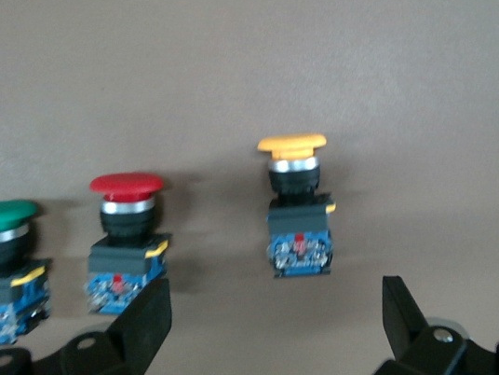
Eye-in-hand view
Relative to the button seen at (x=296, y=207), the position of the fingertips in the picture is lower.
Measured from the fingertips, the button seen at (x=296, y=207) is 5.0 cm away.
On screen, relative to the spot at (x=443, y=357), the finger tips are higher.
